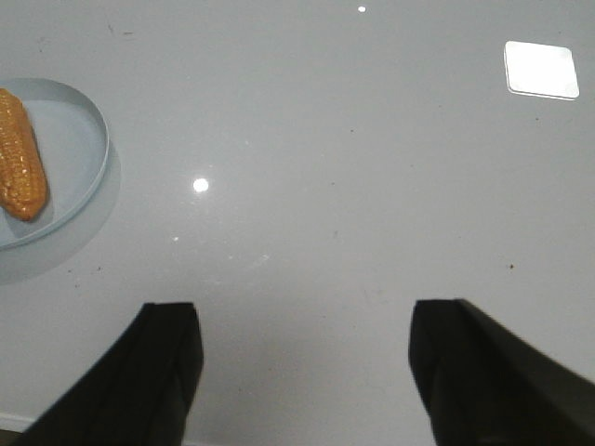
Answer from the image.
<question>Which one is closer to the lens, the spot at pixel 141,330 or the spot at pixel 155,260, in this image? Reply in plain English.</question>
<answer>The spot at pixel 141,330 is the nearer one.</answer>
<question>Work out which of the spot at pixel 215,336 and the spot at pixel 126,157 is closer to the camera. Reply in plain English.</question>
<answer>Should be the spot at pixel 215,336.</answer>
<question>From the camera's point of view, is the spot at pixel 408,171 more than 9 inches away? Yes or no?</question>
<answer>Yes.</answer>
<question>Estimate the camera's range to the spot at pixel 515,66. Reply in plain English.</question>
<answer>The camera is 19.9 inches from the spot at pixel 515,66.</answer>
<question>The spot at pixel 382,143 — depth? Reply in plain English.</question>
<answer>About 17.7 inches from the camera.</answer>
